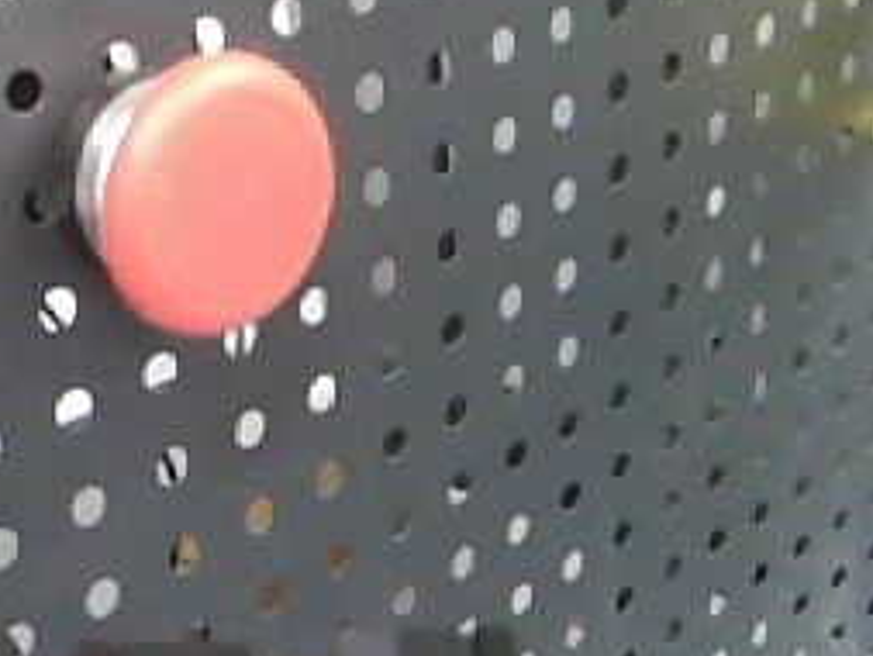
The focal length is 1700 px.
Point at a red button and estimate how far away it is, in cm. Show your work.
Position in the image: (215, 188)
Endpoints: (152, 77), (275, 309)
Span in pixels = √((275 - 152)² + (309 - 77)²) = 263 px
Actual span ≈ 3.7 cm
Depth = focal length · actual span / span in pixels = 1700 · 3.7 / 263 = 23.9 cm
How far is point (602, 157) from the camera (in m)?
0.319
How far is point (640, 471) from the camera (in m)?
0.351
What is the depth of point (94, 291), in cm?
24.7
